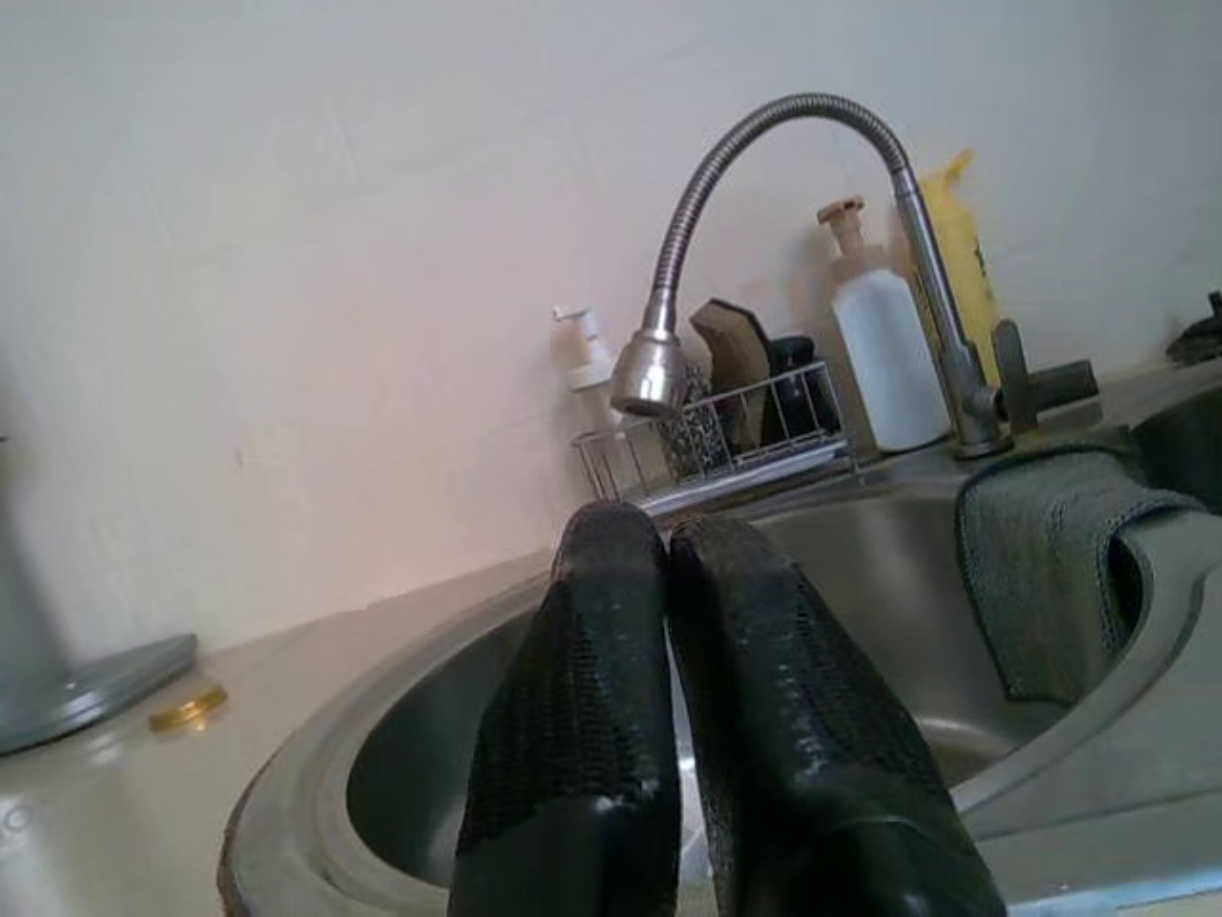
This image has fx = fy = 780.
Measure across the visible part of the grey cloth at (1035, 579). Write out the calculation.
True size ≈ 13.1 cm
Opposite edges: (994, 656), (1107, 450)
Apparent size = √((1107 - 994)² + (656 - 450)²) = 235 px
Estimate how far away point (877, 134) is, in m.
0.488
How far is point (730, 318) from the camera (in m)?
0.571
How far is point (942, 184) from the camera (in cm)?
58.3
